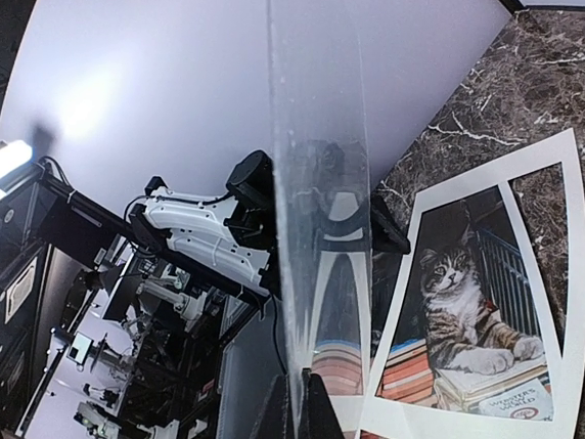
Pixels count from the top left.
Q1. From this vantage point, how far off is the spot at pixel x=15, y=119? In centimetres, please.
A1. About 69.4 centimetres.

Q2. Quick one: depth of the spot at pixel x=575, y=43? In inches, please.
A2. Approximately 14.9 inches.

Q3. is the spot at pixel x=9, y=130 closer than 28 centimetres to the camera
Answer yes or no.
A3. No

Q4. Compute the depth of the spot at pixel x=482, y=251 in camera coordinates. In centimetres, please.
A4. Estimated at 40.5 centimetres.

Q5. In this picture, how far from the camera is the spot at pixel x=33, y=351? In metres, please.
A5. About 2.950 metres.

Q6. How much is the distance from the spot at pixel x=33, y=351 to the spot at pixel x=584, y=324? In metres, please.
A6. approx 4.360 metres

